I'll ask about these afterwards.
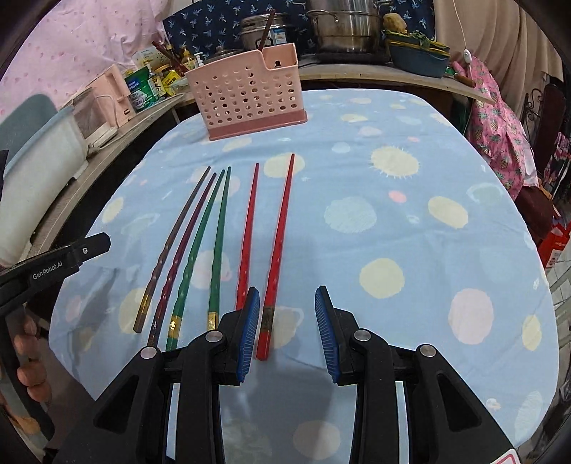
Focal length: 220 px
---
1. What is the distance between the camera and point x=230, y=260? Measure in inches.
About 7.6 in.
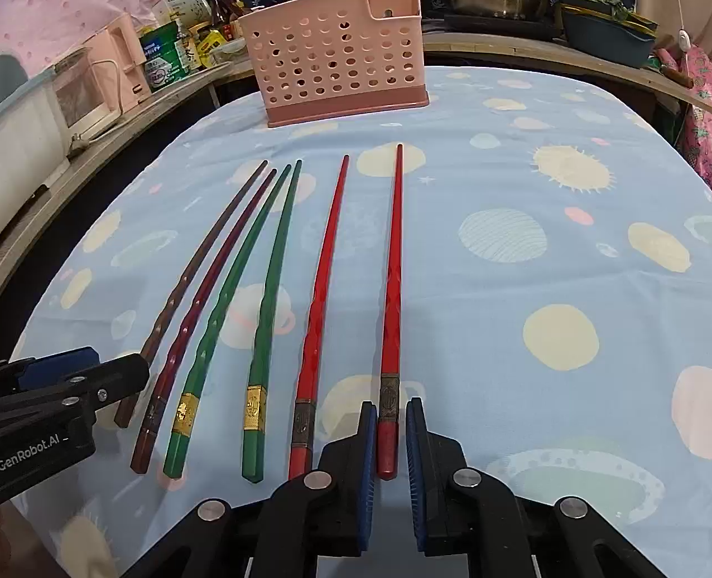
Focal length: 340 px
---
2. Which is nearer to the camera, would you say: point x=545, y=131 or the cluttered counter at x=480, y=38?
Point x=545, y=131.
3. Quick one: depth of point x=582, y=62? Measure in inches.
About 16.9 in.
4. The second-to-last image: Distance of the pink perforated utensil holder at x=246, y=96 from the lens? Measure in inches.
About 11.8 in.
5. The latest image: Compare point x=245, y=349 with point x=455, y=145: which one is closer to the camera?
Point x=245, y=349.
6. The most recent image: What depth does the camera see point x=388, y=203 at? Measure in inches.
About 8.4 in.
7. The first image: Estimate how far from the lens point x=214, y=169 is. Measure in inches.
About 11.6 in.
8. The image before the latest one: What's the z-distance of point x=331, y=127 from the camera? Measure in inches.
About 12.2 in.
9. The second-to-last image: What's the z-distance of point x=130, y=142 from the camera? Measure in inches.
About 16.0 in.
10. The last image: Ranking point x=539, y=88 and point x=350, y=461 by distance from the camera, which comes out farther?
Point x=539, y=88.
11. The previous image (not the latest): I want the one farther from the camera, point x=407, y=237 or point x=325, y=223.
Point x=325, y=223.
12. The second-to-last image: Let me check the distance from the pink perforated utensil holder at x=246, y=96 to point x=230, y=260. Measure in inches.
About 10.8 in.
